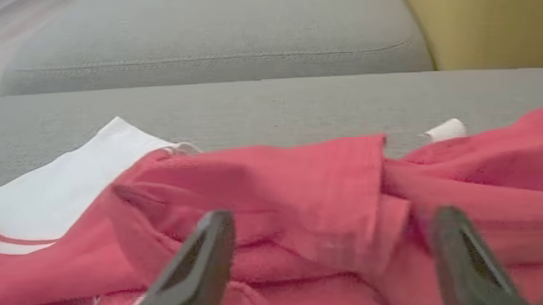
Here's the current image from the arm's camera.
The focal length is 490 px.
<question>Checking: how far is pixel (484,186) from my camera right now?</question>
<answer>The z-distance from the camera to pixel (484,186) is 19.3 centimeters.</answer>
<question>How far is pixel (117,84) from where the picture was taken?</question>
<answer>Measured from the camera, pixel (117,84) is 62.1 centimeters away.</answer>
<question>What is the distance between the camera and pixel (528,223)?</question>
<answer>The z-distance from the camera to pixel (528,223) is 18.3 centimeters.</answer>
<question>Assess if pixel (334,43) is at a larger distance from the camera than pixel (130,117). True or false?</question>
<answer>True.</answer>
